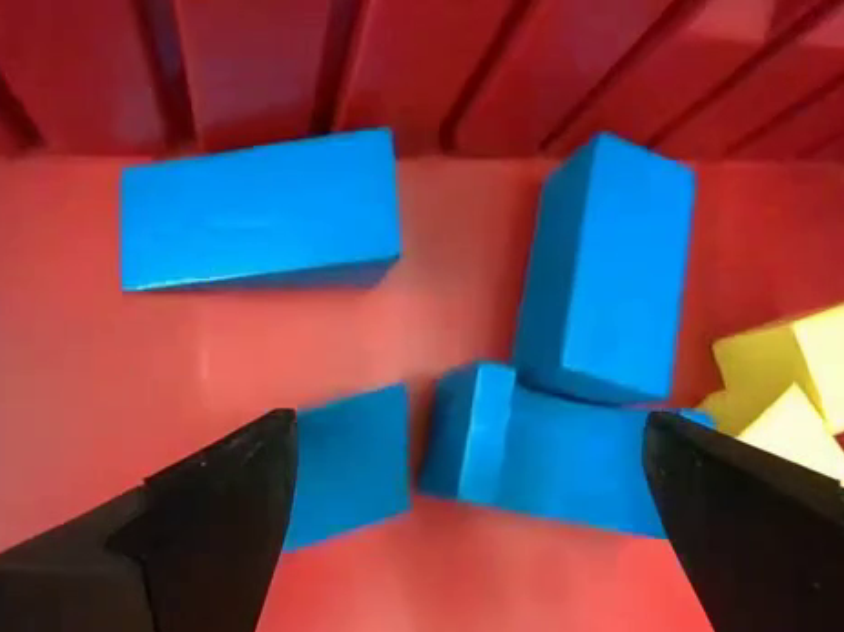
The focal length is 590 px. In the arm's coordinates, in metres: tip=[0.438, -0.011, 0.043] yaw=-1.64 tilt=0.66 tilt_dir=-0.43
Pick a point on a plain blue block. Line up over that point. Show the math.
Plain blue block: pixel (350, 494)
Going straight down, the gripper lands at: (423, 449)
Gap right in the picture: about -0.016 m
Gap up in the picture: about -0.011 m
Picture right, in the arm's axes = (cos(yaw), sin(yaw)) = (cos(-1.64), sin(-1.64)) = (-0.069, -0.998)
Picture up, in the arm's axes = (-sin(yaw), cos(yaw)) = (0.998, -0.069)
Move = gap right * picture right + gap up * picture up = -0.016 * (-0.069, -0.998) + (-0.011) * (0.998, -0.069) = (-0.010, 0.017) m
Target = tip + move = (0.438, -0.011) + (-0.010, 0.017) = (0.428, 0.006) m
Distance to move = sqrt((-0.010)^2 + 0.017^2) = 0.01972 m
Already lined up (within 0.02 m)? 0.01972 < 0.02, so yes
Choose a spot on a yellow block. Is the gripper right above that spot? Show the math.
Yellow block: pixel (824, 352)
Going straight down, the gripper lands at: (423, 449)
Gap right in the picture: about 0.105 m
Gap up in the picture: about 0.025 m
Picture right, in the arm's axes = (cos(yaw), sin(yaw)) = (cos(-1.64), sin(-1.64)) = (-0.069, -0.998)
Picture up, in the arm's axes = (-sin(yaw), cos(yaw)) = (0.998, -0.069)
Move = gap right * picture right + gap up * picture up = 0.105 * (-0.069, -0.998) + 0.025 * (0.998, -0.069) = (0.018, -0.107) m
Target = tip + move = (0.438, -0.011) + (0.018, -0.107) = (0.456, -0.118) m
Distance to move = sqrt(0.018^2 + (-0.107)^2) = 0.109 m
Lined up (within 0.02 m)? 0.109 >= 0.02, so no
